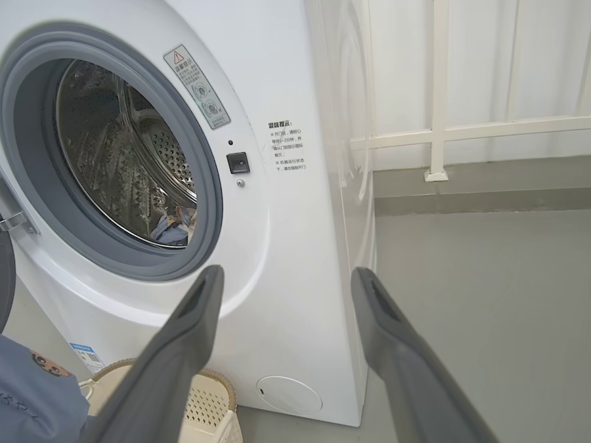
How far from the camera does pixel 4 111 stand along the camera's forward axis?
373mm

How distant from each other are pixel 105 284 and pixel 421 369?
0.55 m

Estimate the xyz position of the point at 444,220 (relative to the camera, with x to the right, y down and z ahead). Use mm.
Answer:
(449, -3, 976)

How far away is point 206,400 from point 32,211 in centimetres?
40.5

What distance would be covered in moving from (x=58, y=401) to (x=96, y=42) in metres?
0.35

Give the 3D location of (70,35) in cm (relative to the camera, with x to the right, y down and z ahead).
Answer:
(-22.3, -18.6, 29.9)

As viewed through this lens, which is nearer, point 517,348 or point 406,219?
point 517,348

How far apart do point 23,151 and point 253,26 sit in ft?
1.27

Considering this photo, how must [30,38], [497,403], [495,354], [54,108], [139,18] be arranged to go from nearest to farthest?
1. [139,18]
2. [30,38]
3. [54,108]
4. [497,403]
5. [495,354]

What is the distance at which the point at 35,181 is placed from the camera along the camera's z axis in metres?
0.44

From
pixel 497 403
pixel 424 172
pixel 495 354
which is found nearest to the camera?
pixel 497 403

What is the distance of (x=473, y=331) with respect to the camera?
0.62m

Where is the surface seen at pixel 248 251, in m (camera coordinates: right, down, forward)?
(-0.055, 0.036, 0.382)

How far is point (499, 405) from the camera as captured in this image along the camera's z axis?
1.625 ft

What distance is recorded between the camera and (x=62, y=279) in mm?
507

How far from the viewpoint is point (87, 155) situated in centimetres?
55.3

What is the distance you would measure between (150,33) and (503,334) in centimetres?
72.2

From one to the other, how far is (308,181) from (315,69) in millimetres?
95

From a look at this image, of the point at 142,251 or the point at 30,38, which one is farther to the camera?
the point at 142,251

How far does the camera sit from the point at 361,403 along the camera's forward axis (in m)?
0.47

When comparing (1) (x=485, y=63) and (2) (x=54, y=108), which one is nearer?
(2) (x=54, y=108)

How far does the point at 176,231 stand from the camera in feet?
2.06

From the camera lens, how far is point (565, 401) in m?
0.48
